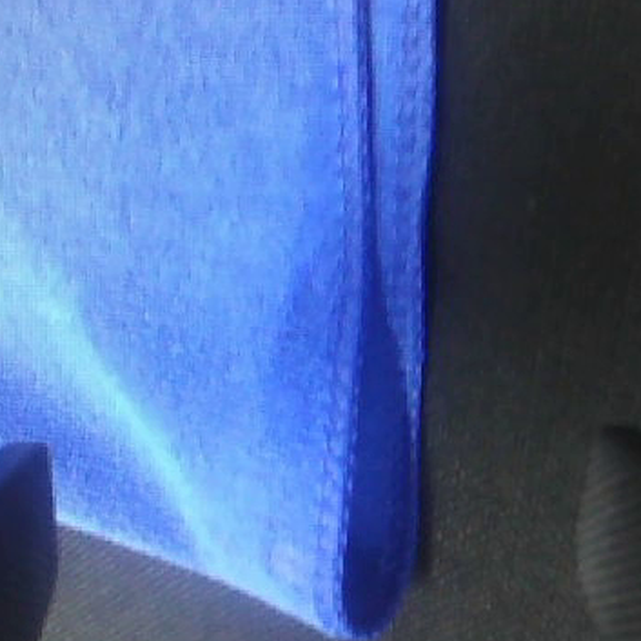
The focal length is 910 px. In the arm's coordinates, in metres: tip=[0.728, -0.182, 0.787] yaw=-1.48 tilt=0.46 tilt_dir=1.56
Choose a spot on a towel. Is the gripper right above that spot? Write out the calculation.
Towel: pixel (80, 129)
Spot straight below the gripper: (408, 386)
Error right in the picture ≈ -0.066 m
Error up in the picture ≈ 0.038 m
Picture right, in the arm's axes = (cos(yaw), sin(yaw)) = (cos(-1.48), sin(-1.48)) = (0.091, -0.996)
Picture up, in the arm's axes = (-sin(yaw), cos(yaw)) = (0.996, 0.091)
Move = error right · picture right + error up · picture up = -0.066 · (0.091, -0.996) + 0.038 · (0.996, 0.091) = (0.032, 0.069) m
New position = tip + move = (0.728, -0.182) + (0.032, 0.069) = (0.760, -0.113) m
Length of the move = √(0.032² + 0.069²) = 0.076 m
Lined up (within 0.02 m)? 0.076 ≥ 0.02, so no
